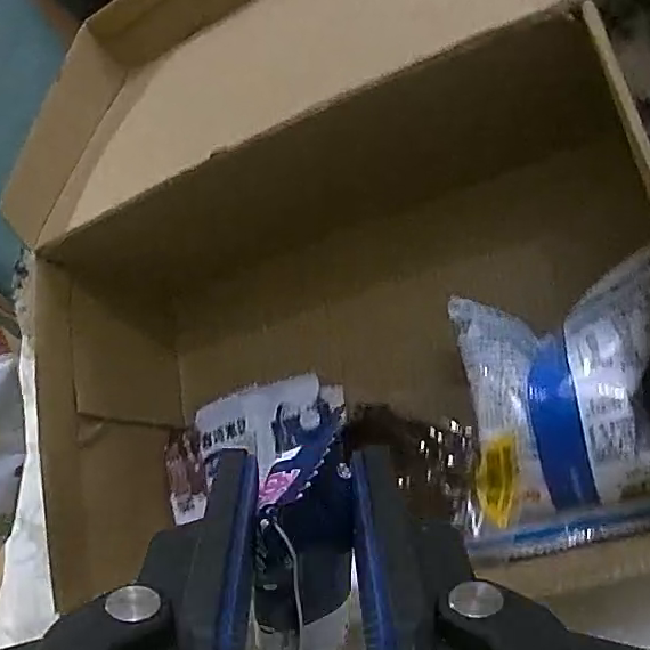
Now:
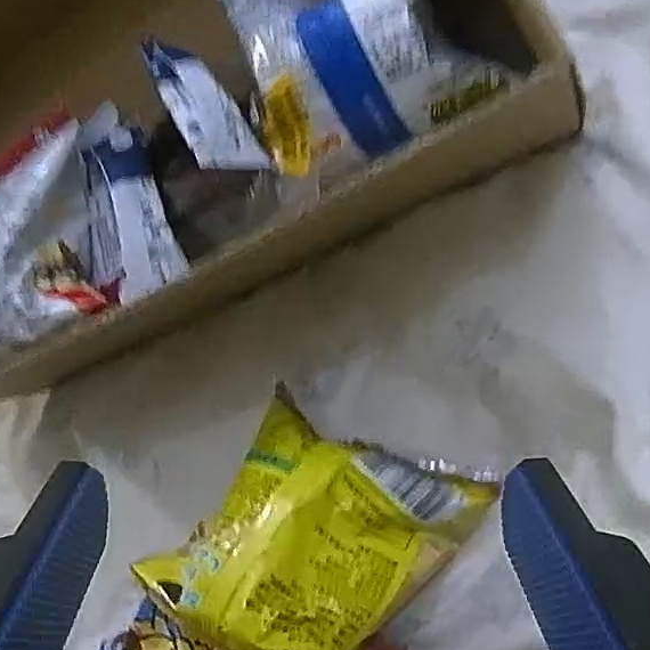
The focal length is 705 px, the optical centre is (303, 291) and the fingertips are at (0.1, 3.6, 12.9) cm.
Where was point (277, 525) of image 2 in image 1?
out of view
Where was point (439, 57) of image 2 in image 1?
[643, 448]
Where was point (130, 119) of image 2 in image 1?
[331, 395]
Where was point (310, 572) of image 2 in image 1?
out of view
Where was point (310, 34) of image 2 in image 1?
[539, 403]
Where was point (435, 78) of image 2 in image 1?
[635, 465]
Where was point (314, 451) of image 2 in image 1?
out of view
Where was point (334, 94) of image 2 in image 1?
[545, 457]
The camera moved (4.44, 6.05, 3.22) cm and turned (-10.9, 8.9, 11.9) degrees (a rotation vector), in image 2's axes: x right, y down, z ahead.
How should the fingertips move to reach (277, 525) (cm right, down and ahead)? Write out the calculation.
Same point in image 1: out of view, so can't triangulate
Depth ≈ 19.2 cm
Right of the camera ≈ -0.7 cm
Down from the camera ≈ 6.6 cm
Offset = (right, down, depth) − fingertips = (-0.7, 6.6, 19.2) − (0.1, 3.6, 12.9) = (-0.8, 3.0, 6.3) cm
Would closing now pinch that exact spot? no
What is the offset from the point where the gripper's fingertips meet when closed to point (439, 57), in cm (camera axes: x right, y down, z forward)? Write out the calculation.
Same point in image 1: (643, 448)
Lens distortion: too large to triangulate
Depth ≈ 20.5 cm
Right of the camera ≈ 4.2 cm
Down from the camera ≈ -7.2 cm
Offset = (right, down, depth) − fingertips = (4.2, -7.2, 20.5) − (0.1, 3.6, 12.9) = (4.1, -10.8, 7.6) cm
Would closing now pinch that exact spot? no
